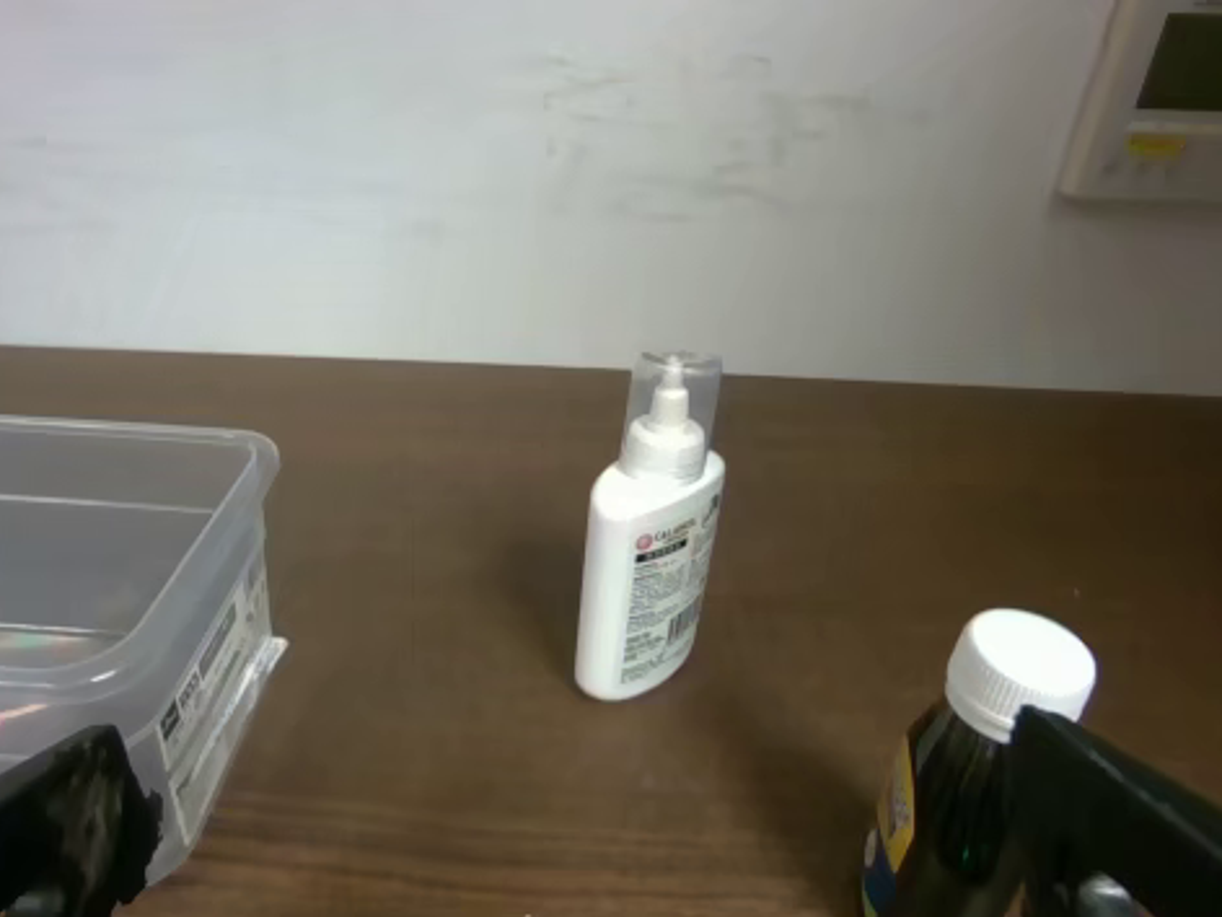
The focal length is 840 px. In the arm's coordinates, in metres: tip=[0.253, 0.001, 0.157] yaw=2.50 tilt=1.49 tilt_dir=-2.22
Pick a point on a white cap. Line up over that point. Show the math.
White cap: pixel (1023, 664)
Going straight down, the gripper lands: below the image
Error right in the image ≈ 0.120 m
Error up in the image ≈ 0.086 m
Image right, in the arm's axes = (cos(yaw), sin(yaw)) = (cos(2.50), sin(2.50)) = (-0.801, 0.598)
Image up, in the arm's axes = (-sin(yaw), cos(yaw)) = (-0.598, -0.801)
Move = error right * image right + error up * image up = 0.120 * (-0.801, 0.598) + 0.086 * (-0.598, -0.801) = (-0.148, 0.003) m
New position = tip + move = (0.253, 0.001) + (-0.148, 0.003) = (0.105, 0.004) m
Length of the move = sqrt((-0.148)^2 + 0.003^2) = 0.148 m
Lined up already (within 0.02 m)? 0.148 >= 0.02, so no
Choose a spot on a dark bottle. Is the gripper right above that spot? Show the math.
Dark bottle: pixel (943, 858)
Going straight down, the gripper lands: below the image
Error right in the image ≈ 0.112 m
Error up in the image ≈ 0.075 m
Image right, in the arm's axes = (cos(yaw), sin(yaw)) = (cos(2.50), sin(2.50)) = (-0.801, 0.598)
Image up, in the arm's axes = (-sin(yaw), cos(yaw)) = (-0.598, -0.801)
Move = error right * image right + error up * image up = 0.112 * (-0.801, 0.598) + 0.075 * (-0.598, -0.801) = (-0.135, 0.007) m
New position = tip + move = (0.253, 0.001) + (-0.135, 0.007) = (0.118, 0.008) m
Length of the move = sqrt((-0.135)^2 + 0.007^2) = 0.135 m
Lined up (within 0.02 m)? 0.135 >= 0.02, so no
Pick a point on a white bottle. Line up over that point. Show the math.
White bottle: pixel (656, 496)
Going straight down, the gripper lands: below the image
Error right in the image ≈ 0.044 m
Error up in the image ≈ 0.182 m
Image right, in the arm's axes = (cos(yaw), sin(yaw)) = (cos(2.50), sin(2.50)) = (-0.801, 0.598)
Image up, in the arm's axes = (-sin(yaw), cos(yaw)) = (-0.598, -0.801)
Move = error right * image right + error up * image up = 0.044 * (-0.801, 0.598) + 0.182 * (-0.598, -0.801) = (-0.144, -0.119) m
New position = tip + move = (0.253, 0.001) + (-0.144, -0.119) = (0.109, -0.118) m
Length of the move = sqrt((-0.144)^2 + (-0.119)^2) = 0.187 m
Lined up already (within 0.02 m)? 0.187 >= 0.02, so no
